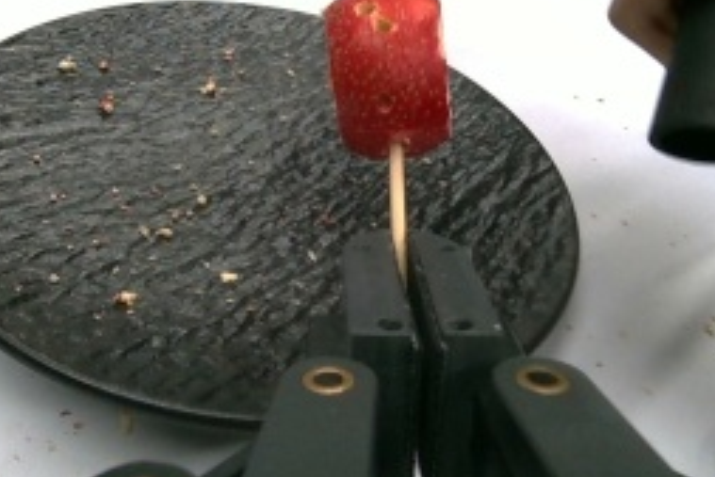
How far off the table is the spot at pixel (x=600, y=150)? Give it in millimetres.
approximately 0 mm
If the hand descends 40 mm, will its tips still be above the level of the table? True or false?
true
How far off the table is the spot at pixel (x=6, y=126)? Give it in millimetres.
approximately 16 mm
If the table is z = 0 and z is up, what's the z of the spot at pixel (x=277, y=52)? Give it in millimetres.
approximately 15 mm
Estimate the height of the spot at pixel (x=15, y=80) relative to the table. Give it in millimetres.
approximately 19 mm
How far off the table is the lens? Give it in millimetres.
approximately 140 mm
